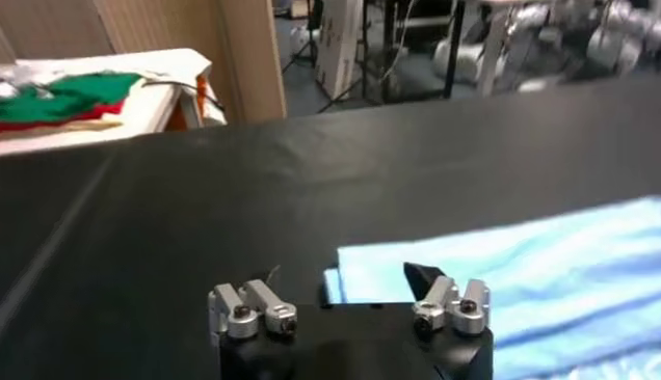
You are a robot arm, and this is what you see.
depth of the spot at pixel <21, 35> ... 147.9 centimetres.
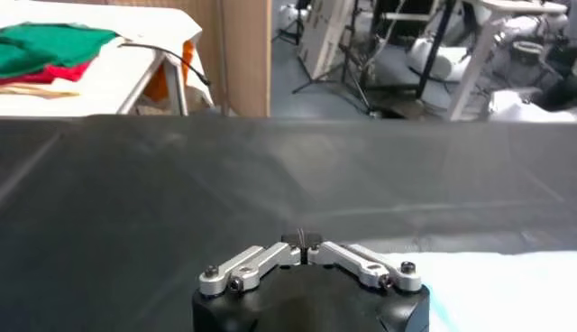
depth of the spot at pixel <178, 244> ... 22.8 centimetres.
